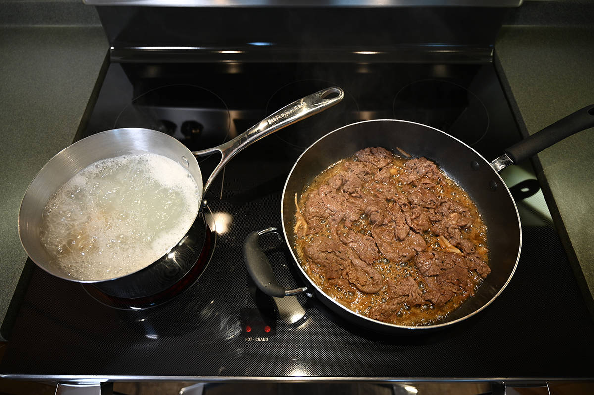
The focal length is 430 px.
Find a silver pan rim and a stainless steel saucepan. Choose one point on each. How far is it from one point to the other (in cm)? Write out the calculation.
Silver pan rim: at (371, 320), depth ≈ 43.5 cm
Stainless steel saucepan: at (149, 146), depth ≈ 51.8 cm
Offset in the image plane ≈ 31.1 cm
Depth offset = 51.8 − 43.5 = 8.3 cm
Straight-line distance = √(offset in the image plane² + depth offset²) = √(31.1² + 8.3²) = 32.2 cm
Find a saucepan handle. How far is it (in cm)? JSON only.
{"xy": [273, 125], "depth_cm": 51.7}
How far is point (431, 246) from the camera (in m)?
0.539
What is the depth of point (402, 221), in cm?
54.6
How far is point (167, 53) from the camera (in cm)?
70.2
